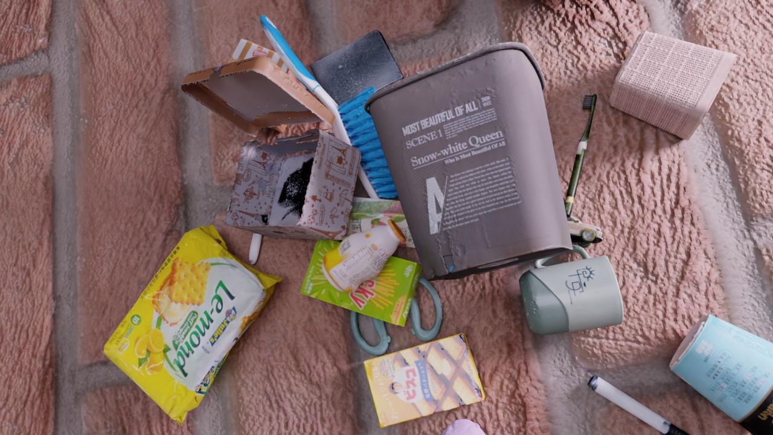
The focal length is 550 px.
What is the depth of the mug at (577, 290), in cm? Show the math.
Edges: (520, 290), (620, 290)
Actual span ≈ 12.3 cm
Span in the image = 620 − 520 = 100 px
Depth = focal length × actual span ÷ span in the image = 550 × 12.3 ÷ 100 = 67.7 cm
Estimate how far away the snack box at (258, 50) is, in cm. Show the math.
Edges: (238, 43), (286, 126)
Actual span ≈ 14.4 cm
Span in the image = √((286 − 238)² + (126 − 43)²) = 96 px
Depth = focal length × actual span ÷ span in the image = 550 × 14.4 ÷ 96 = 82.5 cm
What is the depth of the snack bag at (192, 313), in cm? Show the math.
Edges: (235, 257), (141, 389)
Actual span ≈ 23.0 cm
Span in the image = √((235 − 141)² + (389 − 257)²) = 162 px
Depth = focal length × actual span ÷ span in the image = 550 × 23.0 ÷ 162 = 78.1 cm
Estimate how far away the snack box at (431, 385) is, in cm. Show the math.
Edges: (371, 395), (476, 366)
Actual span ≈ 14.1 cm
Span in the image = √((476 − 371)² + (395 − 366)²) = 109 px
Depth = focal length × actual span ÷ span in the image = 550 × 14.1 ÷ 109 = 71.1 cm
